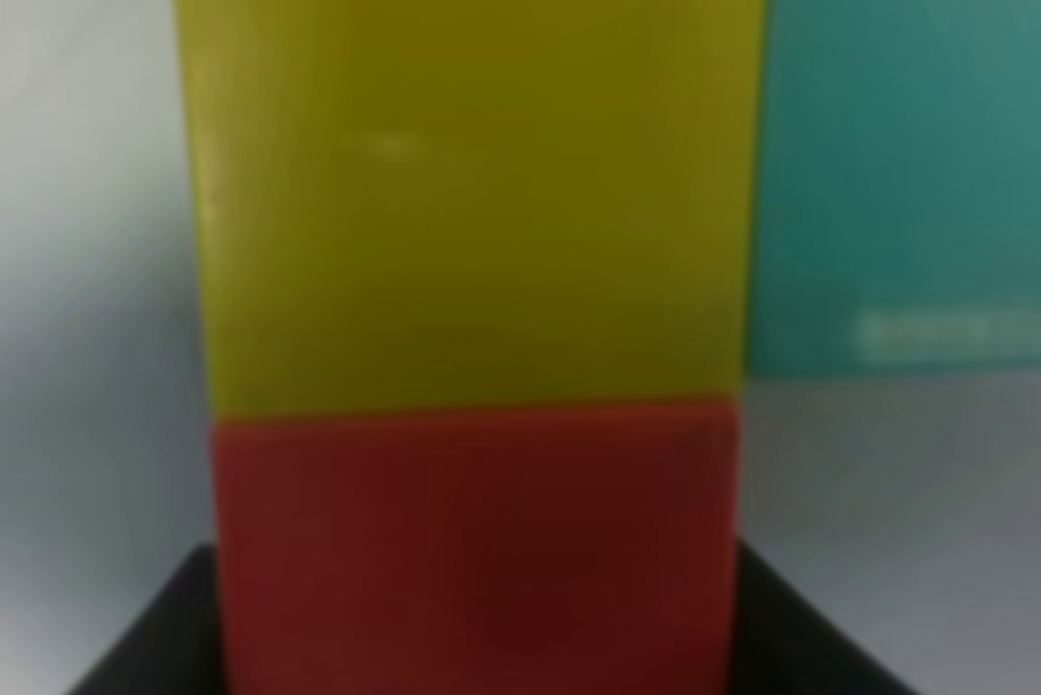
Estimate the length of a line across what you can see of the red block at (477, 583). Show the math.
Actual size: about 4.2 cm
Opposite edges: (220, 583), (733, 583)
Size in pixels = 733 - 220 = 513 px
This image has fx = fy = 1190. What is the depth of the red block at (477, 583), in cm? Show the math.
Distance from the camera = focal length * actual size / size in pixels = 1190 * 4.2 / 513 = 9.7 cm
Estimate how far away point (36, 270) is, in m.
0.120
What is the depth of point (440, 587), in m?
0.097
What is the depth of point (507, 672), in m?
0.099
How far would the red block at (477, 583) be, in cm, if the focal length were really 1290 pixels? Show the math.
Distance from the camera = focal length * actual size / size in pixels = 1290 * 4.2 / 513 = 10.6 cm
